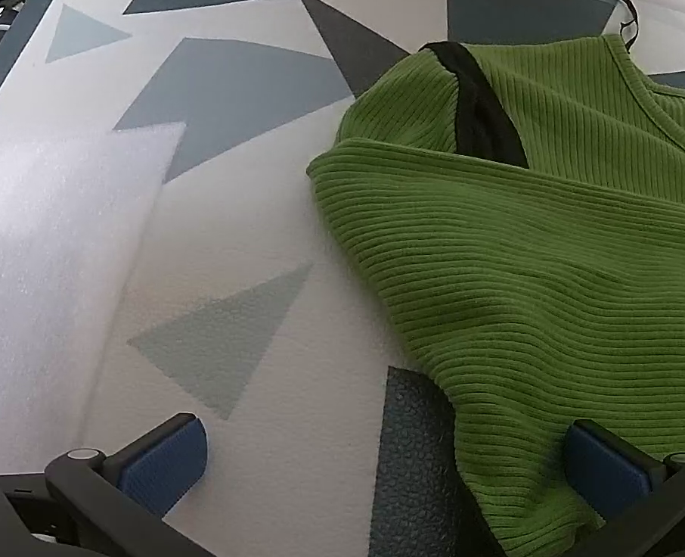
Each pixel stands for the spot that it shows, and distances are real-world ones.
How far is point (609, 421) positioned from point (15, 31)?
0.363 meters

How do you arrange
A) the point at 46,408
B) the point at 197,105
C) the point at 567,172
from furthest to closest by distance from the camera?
1. the point at 197,105
2. the point at 567,172
3. the point at 46,408

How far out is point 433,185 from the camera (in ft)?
0.586

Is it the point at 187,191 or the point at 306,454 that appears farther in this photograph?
the point at 187,191

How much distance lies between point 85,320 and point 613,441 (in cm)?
16.1

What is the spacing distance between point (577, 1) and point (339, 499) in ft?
0.964

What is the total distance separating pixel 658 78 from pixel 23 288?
30.3 centimetres

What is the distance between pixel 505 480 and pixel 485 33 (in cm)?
21.4

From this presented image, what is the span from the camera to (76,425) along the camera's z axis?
6.11 inches

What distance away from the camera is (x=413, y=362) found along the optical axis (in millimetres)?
165

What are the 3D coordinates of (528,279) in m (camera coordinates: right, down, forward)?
(0.055, 0.000, 0.160)

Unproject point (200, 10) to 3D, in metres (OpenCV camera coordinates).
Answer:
(-0.079, -0.144, 0.276)

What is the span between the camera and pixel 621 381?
0.491ft

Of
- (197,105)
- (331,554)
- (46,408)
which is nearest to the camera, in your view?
(331,554)

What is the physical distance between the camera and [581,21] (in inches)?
10.57

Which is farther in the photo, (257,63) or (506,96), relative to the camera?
(257,63)

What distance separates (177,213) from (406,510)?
0.128 m

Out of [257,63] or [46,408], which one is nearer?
[46,408]

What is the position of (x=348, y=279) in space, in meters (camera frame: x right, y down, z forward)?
(0.002, 0.000, 0.181)

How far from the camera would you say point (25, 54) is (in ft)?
0.887

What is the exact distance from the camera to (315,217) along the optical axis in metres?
0.195

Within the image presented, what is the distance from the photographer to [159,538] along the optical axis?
7.2 cm

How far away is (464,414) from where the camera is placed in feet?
0.466
